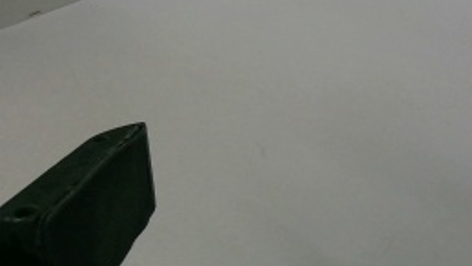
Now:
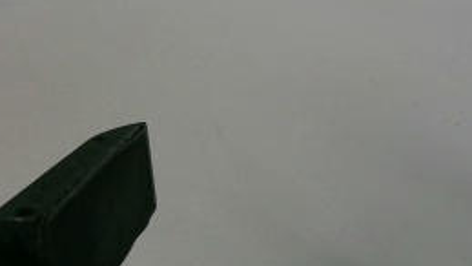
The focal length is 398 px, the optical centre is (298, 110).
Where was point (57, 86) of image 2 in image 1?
[107, 108]
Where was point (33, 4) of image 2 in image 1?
[79, 31]
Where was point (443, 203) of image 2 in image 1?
out of view
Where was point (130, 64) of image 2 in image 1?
[173, 87]
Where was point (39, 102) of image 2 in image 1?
[91, 124]
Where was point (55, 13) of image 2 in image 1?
[100, 39]
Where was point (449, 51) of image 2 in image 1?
out of view
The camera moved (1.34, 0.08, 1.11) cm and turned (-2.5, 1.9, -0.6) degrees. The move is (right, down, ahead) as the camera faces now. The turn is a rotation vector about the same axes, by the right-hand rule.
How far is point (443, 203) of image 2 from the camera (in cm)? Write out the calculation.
Match in image 1: out of view, so can't triangulate
Depth ≈ 16.6 cm
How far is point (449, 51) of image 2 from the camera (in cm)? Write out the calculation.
Match in image 1: out of view, so can't triangulate
Depth ≈ 23.9 cm
